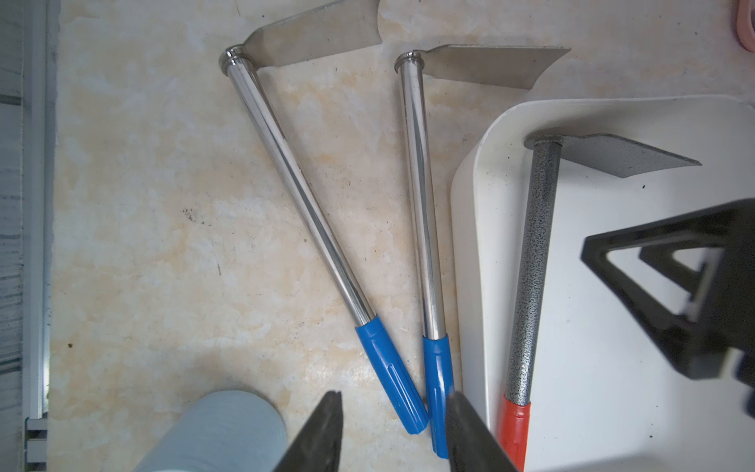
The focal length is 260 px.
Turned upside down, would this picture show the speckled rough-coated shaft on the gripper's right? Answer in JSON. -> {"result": "no"}
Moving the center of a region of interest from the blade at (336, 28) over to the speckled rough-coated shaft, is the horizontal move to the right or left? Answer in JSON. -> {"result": "right"}
